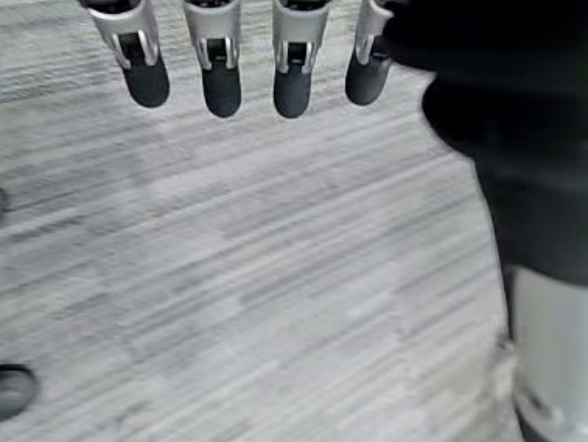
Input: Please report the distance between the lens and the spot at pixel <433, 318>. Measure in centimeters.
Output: 92.9
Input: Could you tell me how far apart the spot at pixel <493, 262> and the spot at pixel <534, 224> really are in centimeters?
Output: 102.3
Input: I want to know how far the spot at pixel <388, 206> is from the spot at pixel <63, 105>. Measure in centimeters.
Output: 52.4
